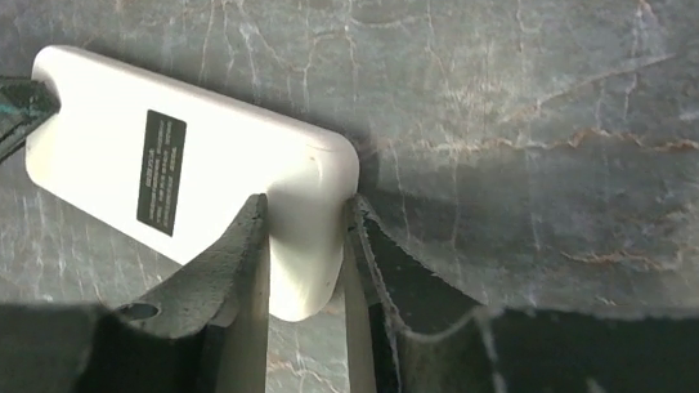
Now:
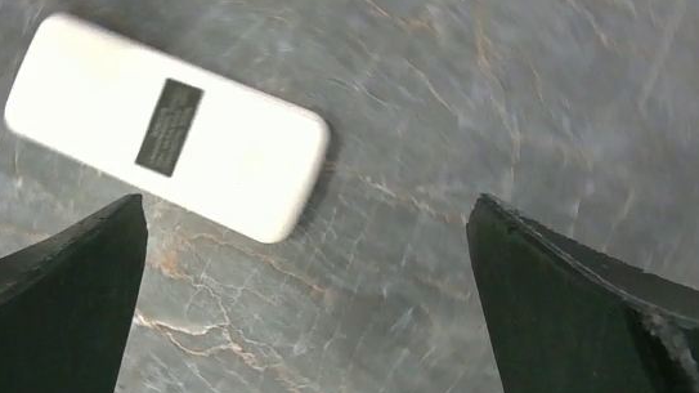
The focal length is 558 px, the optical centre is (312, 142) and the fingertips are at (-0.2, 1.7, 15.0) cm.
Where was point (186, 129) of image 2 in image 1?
[176, 174]
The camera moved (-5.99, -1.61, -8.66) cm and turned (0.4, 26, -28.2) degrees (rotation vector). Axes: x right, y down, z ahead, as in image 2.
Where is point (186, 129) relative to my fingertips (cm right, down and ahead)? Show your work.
In image 1: (176, 174)
Lens distortion: small
Without the rotation = (176, 174) rotated by (-0.4, -26, 28.2) degrees = (-138, 28)
Disparity in x = -138 - 186 = -324 px
Pixels from centre = -138 - 312 = -450 px
Depth = (focal length * move right - pixels from centre * move ahead) / disparity = (558 * (-5.99) - (-450) * (-8.66)) / (-324) = (-3342.42 - 3897) / (-324) = -7239.42 / (-324) = 22.3 cm
Right of the camera = (x - centre x) * depth / focal length = (186 - 312) * 22.3 / 558 = -5.0 cm
Down from the camera = (y - centre y) * depth / focal length = (129 - 142) * 22.3 / 558 = -0.5 cm
From the fingertips = (right, down, depth) - fingertips = (-5.0, -0.5, 22.3) - (-0.2, 1.7, 15.0) = (-4.8, -2.2, 7.3) cm
Between the fingers? no
